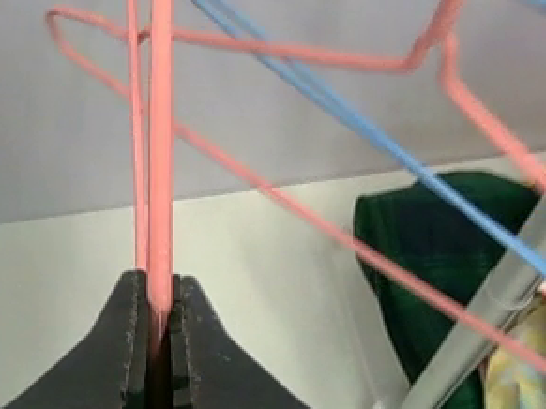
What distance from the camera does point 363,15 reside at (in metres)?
0.558

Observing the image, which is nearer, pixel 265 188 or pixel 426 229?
pixel 426 229

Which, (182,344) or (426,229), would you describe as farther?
(426,229)

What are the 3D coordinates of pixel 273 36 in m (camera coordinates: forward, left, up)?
(0.549, 0.001, 0.125)

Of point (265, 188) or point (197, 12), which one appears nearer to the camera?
point (197, 12)

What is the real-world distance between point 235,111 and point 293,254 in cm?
14.5

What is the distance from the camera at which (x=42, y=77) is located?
1.714 feet

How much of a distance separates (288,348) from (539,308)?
20.5 centimetres

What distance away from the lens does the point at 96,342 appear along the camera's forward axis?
0.102 m

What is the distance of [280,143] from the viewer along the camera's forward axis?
0.664 metres

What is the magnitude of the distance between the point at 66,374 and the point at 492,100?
0.653m

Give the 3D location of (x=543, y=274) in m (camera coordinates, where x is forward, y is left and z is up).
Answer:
(0.351, -0.122, -0.032)

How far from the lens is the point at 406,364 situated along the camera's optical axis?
1.785ft

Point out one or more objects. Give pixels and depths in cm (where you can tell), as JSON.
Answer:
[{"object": "green cloth", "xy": [438, 248], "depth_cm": 55.3}, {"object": "pink hanger", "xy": [162, 23]}]

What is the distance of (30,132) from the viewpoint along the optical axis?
1.864 ft

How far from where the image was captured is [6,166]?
0.596m

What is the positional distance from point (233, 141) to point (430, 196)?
0.585ft

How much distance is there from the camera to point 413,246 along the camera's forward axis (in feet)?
1.793
